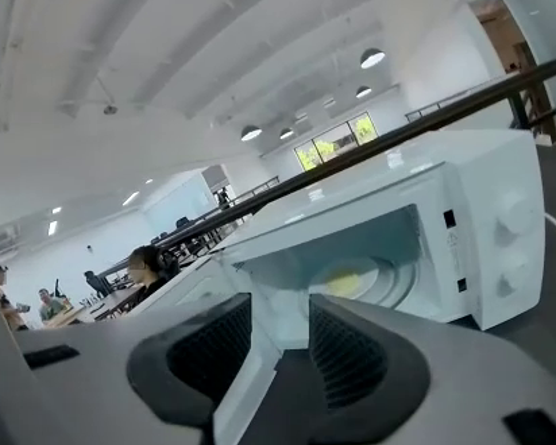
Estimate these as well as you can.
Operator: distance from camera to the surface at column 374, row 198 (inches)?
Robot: Maybe 8.7 in.
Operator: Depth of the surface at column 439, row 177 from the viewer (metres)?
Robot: Approximately 0.191 m.
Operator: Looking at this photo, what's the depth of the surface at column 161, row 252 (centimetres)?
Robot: Looks like 123.7 cm.
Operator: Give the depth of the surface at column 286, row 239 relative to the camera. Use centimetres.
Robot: Approximately 27.2 cm.
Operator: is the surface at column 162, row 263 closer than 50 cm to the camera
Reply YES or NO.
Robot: NO
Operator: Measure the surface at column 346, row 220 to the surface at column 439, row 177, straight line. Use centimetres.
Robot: Roughly 12.1 cm.
